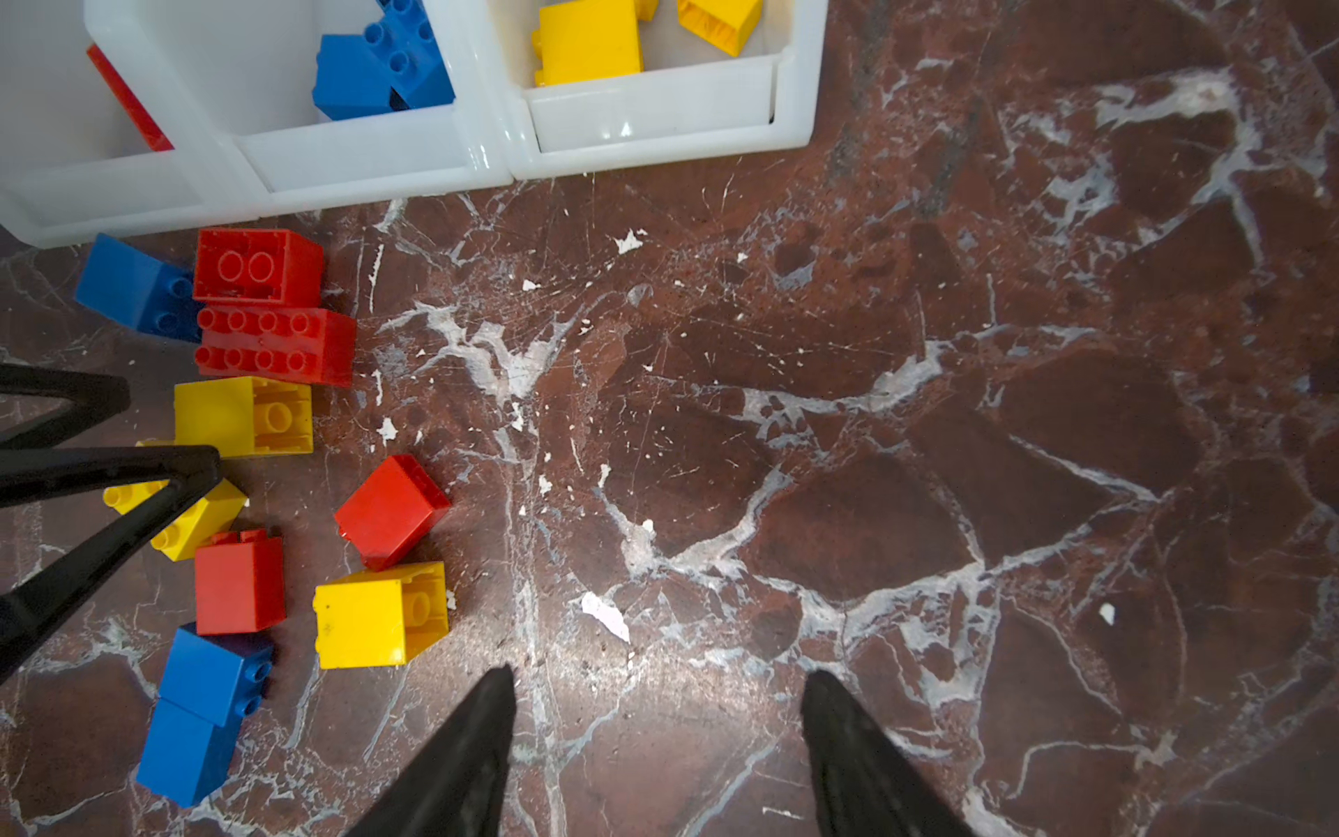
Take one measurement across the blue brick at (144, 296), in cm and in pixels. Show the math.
Actual size ≈ 3.1 cm
Edge pixels: (131, 328), (160, 261)
Size in pixels = √((160 − 131)² + (328 − 261)²) = 73 px
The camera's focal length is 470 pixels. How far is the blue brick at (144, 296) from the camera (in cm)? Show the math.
Distance = focal length × actual size ÷ size in pixels = 470 × 3.1 ÷ 73 = 20.0 cm
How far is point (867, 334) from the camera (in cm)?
20.2
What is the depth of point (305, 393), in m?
0.23
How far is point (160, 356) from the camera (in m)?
0.25
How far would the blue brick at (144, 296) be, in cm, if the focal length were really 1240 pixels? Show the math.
Distance = focal length × actual size ÷ size in pixels = 1240 × 3.1 ÷ 73 = 52.7 cm
